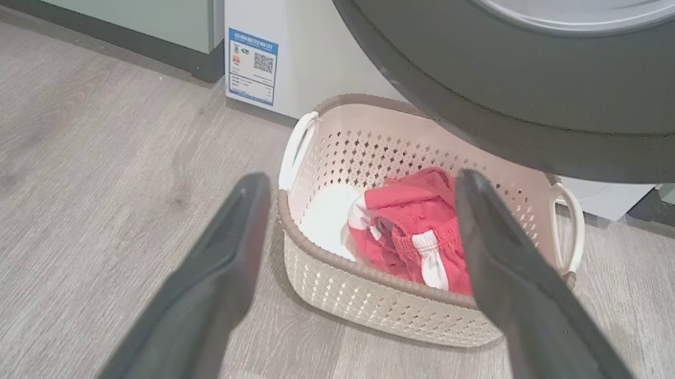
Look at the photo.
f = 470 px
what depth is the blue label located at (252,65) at 64.0 centimetres
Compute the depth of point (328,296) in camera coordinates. 48.0 centimetres
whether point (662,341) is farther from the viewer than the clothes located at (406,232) yep
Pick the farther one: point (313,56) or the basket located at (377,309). point (313,56)
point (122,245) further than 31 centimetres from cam yep
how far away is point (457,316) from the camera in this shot 43.9 centimetres
